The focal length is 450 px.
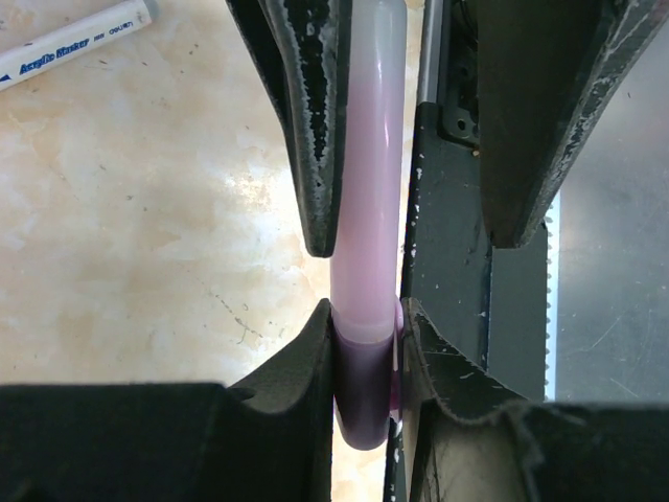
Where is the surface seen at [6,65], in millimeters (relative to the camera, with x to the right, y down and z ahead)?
(-142, -81, 208)

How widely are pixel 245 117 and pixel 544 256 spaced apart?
0.751ft

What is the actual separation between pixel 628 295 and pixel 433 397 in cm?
36.0

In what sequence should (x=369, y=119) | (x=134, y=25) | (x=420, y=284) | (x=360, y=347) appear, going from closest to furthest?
1. (x=369, y=119)
2. (x=360, y=347)
3. (x=134, y=25)
4. (x=420, y=284)

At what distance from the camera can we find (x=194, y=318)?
0.23 m

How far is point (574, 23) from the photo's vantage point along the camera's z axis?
2.83 inches

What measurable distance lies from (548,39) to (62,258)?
21.7cm

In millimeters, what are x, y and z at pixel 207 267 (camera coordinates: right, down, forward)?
(-65, 8, 240)

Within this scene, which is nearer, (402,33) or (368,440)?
(402,33)

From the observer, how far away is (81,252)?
0.720ft

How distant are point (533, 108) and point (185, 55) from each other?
0.22 m

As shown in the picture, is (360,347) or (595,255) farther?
(595,255)

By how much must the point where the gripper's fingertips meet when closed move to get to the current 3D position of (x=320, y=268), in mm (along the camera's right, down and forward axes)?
(-21, -9, 114)

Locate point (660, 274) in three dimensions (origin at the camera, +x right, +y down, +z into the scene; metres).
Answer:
(0.288, 0.021, 0.373)

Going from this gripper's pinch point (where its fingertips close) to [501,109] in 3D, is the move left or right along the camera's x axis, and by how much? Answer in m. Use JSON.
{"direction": "right", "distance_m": 0.024}

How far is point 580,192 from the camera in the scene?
0.35 m

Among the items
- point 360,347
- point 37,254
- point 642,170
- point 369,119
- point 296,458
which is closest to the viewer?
point 296,458

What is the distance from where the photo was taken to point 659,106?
15.86 inches

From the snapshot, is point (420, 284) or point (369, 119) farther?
point (420, 284)

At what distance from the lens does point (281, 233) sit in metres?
0.26

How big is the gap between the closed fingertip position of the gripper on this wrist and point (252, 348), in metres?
0.11

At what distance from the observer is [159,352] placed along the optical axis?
22.7 cm

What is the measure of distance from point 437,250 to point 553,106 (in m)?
0.22

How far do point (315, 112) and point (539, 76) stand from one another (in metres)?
0.04

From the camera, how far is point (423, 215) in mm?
292

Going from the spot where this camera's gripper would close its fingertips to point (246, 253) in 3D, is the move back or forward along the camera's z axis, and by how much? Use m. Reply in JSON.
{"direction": "forward", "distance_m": 0.099}

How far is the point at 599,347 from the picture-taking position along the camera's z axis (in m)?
0.33
